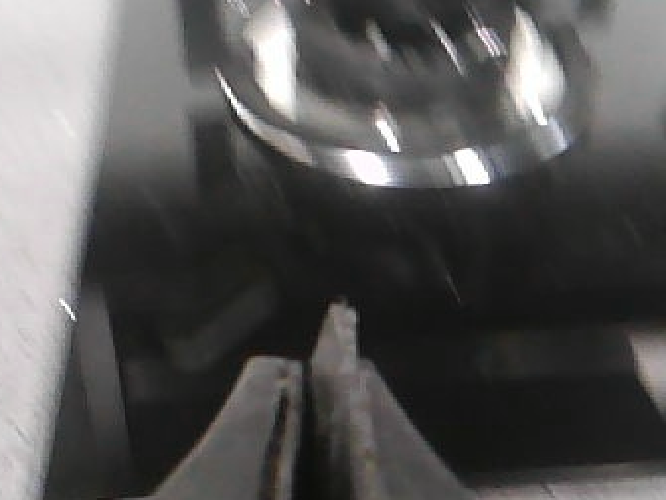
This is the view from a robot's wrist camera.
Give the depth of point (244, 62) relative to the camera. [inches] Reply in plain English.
The range from the camera to point (244, 62) is 17.9 in.
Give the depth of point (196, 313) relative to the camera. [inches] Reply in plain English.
The range from the camera to point (196, 313) is 13.7 in.
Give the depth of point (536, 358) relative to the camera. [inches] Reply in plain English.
The range from the camera to point (536, 358) is 13.1 in.
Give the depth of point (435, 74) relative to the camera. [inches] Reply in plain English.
The range from the camera to point (435, 74) is 16.1 in.
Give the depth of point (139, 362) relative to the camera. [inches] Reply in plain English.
The range from the camera to point (139, 362) is 13.0 in.
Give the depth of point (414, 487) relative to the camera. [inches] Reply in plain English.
The range from the camera to point (414, 487) is 3.4 in.
